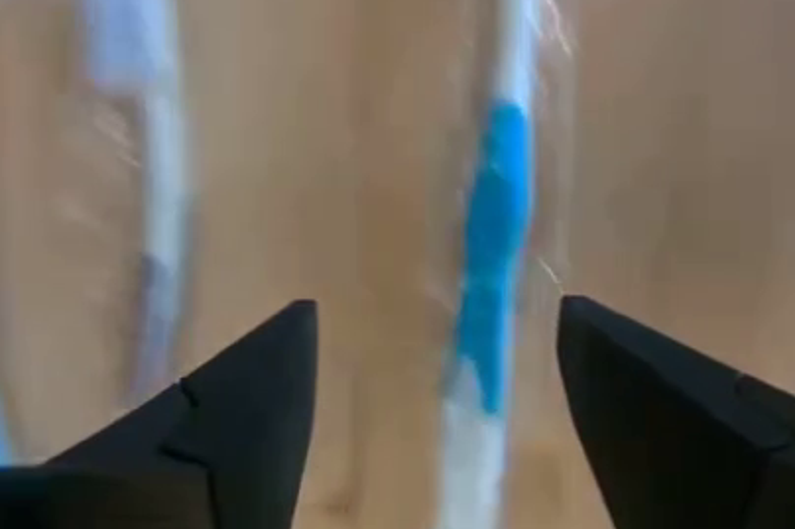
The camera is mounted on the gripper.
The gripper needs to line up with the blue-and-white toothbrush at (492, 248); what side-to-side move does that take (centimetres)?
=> 1.0 centimetres to the right.
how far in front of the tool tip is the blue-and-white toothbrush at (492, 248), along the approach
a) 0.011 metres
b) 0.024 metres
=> b
